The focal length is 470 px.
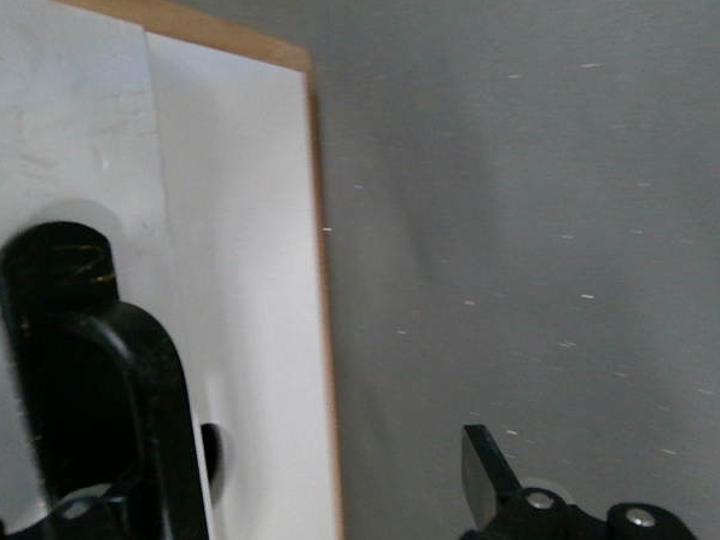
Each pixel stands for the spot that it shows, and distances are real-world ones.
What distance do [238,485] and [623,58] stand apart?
241 millimetres

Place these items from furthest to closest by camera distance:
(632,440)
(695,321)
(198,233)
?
(632,440) > (695,321) > (198,233)

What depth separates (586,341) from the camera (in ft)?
0.711

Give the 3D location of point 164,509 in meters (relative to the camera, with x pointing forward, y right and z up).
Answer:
(0.126, -0.054, -0.066)

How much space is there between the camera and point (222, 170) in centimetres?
18.6

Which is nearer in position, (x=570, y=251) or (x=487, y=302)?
(x=570, y=251)

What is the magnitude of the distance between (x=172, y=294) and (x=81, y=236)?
1.52 inches

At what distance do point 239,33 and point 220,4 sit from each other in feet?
0.261

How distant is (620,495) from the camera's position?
0.225m

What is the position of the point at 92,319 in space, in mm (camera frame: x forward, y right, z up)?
(124, -72, -13)

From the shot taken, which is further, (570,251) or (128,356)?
(570,251)

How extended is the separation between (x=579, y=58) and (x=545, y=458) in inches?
7.44

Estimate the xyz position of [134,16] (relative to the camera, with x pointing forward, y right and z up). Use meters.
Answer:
(0.150, -0.072, 0.081)

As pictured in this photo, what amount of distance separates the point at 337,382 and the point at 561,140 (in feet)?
0.587

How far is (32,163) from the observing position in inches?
4.84

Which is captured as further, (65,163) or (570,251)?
(570,251)

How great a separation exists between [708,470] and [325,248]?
21.1cm

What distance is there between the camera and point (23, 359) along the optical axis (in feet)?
0.397

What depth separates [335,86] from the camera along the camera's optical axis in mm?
242

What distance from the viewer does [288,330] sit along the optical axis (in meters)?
0.235

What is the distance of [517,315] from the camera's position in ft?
0.747

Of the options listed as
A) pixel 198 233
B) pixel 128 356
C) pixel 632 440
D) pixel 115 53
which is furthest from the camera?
pixel 632 440

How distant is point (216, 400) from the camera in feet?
0.622
